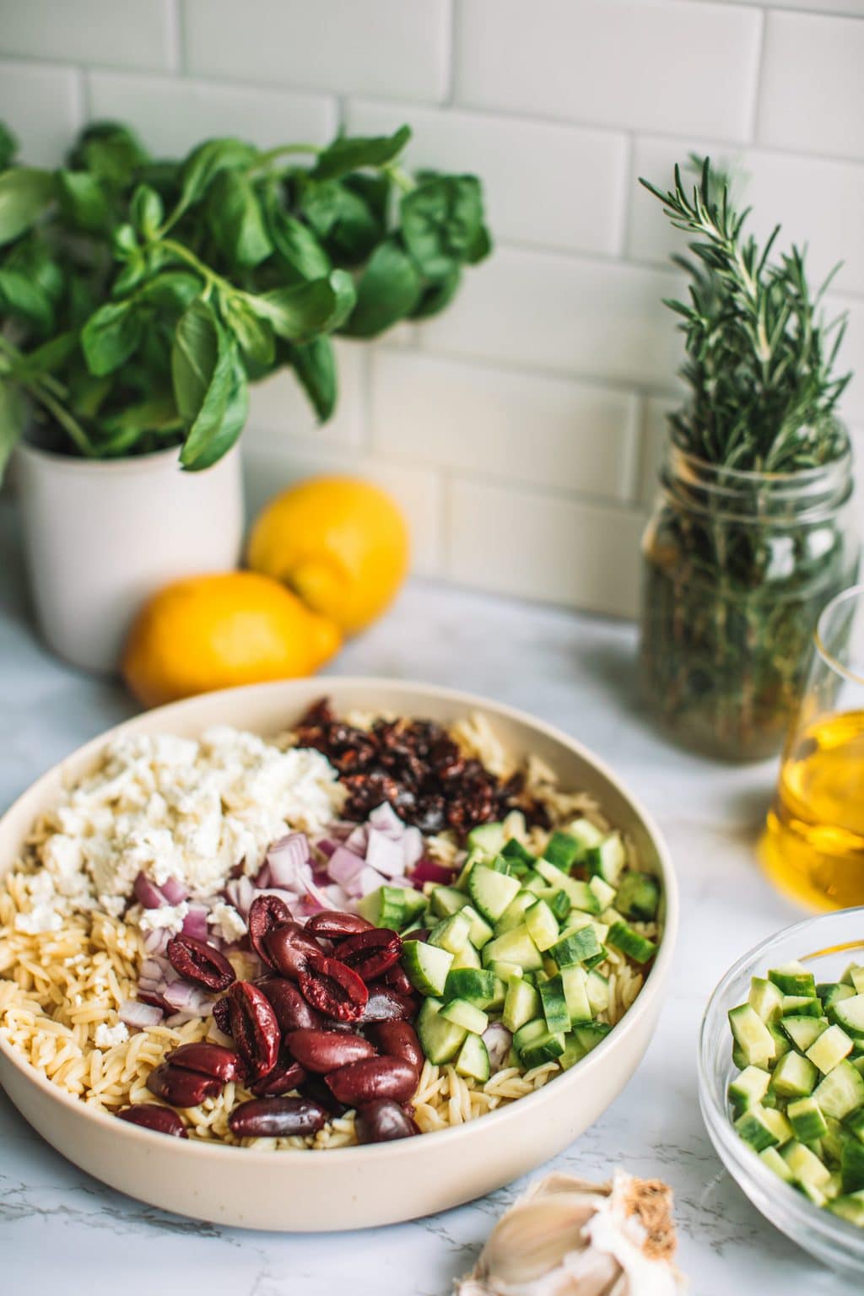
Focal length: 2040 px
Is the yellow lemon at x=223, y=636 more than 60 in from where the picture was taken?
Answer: No
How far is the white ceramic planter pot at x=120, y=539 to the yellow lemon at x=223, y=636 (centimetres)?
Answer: 6 cm
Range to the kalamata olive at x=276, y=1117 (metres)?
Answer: 0.64 m
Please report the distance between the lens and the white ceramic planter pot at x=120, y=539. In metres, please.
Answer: 0.82 m
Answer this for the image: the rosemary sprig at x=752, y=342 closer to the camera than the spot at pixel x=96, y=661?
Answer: Yes
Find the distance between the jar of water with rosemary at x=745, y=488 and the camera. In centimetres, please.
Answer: 76 cm
